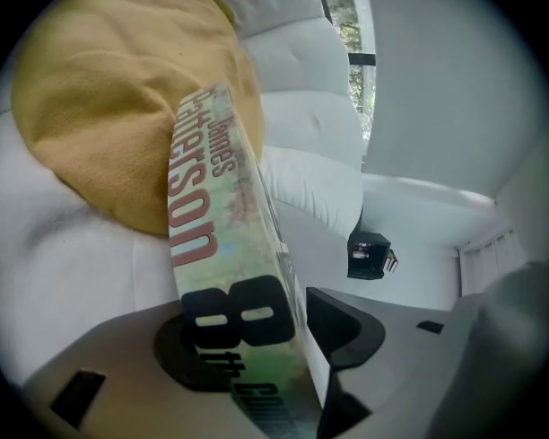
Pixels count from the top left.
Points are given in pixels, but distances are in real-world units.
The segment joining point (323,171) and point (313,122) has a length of 13.3 cm.
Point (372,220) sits 142.1 cm from the camera.
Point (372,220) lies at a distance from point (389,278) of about 98.4 cm.
